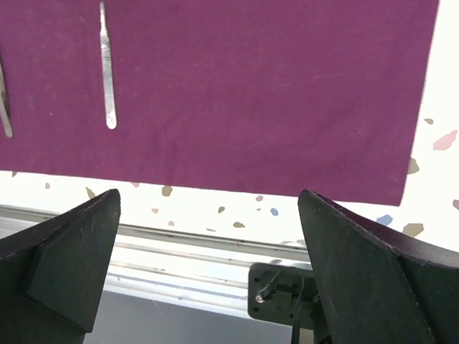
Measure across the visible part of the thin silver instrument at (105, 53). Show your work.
Physical span ≈ 12.6 cm
Endpoints: (101, 1), (112, 129)
Span in the image = √((112 - 101)² + (129 - 1)²) = 128 px
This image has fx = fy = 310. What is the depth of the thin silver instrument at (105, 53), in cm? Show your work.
Depth = focal length × physical span / span in the image = 310 × 12.6 / 128 = 30.5 cm
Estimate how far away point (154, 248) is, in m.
0.37
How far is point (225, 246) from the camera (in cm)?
34.9
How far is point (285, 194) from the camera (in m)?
0.31
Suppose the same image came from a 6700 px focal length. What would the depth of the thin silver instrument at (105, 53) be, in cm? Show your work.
Depth = focal length × physical span / span in the image = 6700 × 12.6 / 128 = 659.5 cm
